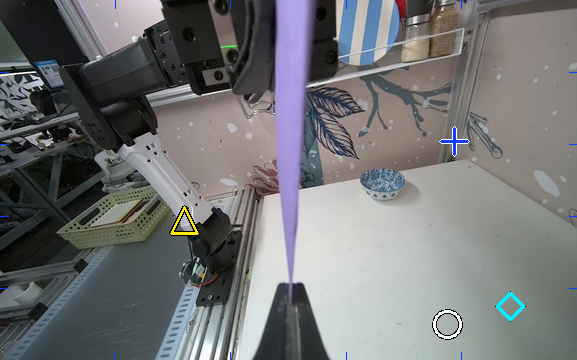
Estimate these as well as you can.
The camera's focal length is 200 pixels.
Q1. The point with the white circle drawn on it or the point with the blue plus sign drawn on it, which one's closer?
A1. The point with the white circle drawn on it.

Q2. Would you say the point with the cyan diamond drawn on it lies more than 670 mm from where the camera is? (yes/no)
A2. No.

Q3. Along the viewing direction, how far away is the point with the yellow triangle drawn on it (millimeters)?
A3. About 414 mm.

